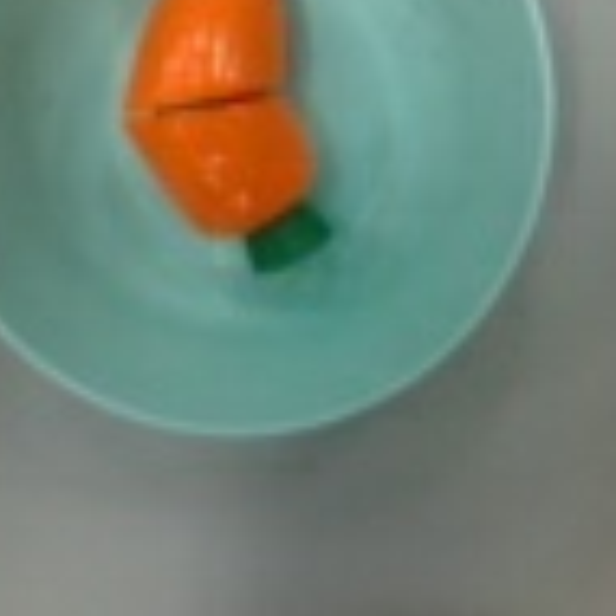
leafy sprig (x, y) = Not in view
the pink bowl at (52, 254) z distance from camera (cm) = Not in view
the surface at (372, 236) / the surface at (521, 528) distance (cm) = 9.0
